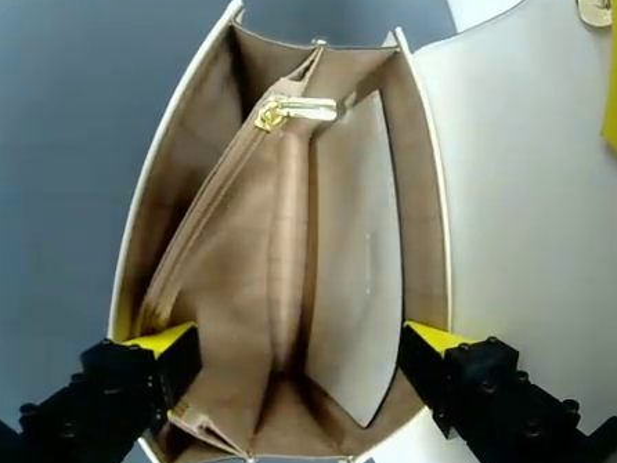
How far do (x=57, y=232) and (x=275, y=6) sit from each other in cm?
26.1

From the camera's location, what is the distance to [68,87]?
0.142 m

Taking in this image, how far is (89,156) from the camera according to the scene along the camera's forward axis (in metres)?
0.152

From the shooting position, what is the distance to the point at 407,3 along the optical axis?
290 mm

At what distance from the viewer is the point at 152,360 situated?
7.0 cm

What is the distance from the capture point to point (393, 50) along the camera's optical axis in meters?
0.118

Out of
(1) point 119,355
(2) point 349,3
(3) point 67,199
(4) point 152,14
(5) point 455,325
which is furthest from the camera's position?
(2) point 349,3

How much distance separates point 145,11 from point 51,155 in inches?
5.52

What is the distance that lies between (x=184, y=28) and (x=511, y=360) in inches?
11.01

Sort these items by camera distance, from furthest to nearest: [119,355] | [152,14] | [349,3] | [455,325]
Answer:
[349,3] > [152,14] > [455,325] > [119,355]

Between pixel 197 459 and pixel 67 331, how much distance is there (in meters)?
0.134

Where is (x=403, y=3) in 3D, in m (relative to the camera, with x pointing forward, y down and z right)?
(0.286, -0.298, 0.128)

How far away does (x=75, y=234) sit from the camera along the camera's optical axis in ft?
0.484

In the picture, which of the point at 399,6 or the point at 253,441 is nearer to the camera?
the point at 253,441

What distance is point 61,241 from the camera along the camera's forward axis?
0.469 feet

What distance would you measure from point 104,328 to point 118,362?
0.127 m

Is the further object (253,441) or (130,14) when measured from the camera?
(130,14)

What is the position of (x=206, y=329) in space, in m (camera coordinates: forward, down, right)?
(0.125, 0.046, -0.046)

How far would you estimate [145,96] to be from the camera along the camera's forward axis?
0.554ft

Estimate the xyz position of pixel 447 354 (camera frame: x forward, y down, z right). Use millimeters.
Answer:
(76, 37, 42)

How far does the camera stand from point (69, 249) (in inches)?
5.72

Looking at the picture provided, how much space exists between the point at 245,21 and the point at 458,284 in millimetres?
249

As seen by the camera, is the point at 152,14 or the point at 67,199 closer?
the point at 67,199
